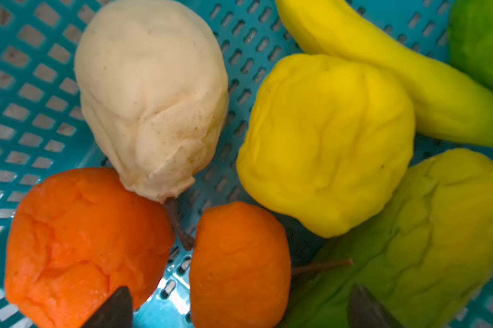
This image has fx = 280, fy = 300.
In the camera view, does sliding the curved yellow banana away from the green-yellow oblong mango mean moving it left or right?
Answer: Left
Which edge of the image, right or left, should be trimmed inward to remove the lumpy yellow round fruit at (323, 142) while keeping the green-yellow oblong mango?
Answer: Left
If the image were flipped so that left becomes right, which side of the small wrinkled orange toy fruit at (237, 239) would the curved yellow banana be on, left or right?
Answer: Left
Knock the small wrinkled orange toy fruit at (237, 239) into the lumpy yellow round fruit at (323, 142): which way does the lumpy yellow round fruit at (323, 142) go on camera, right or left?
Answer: Right
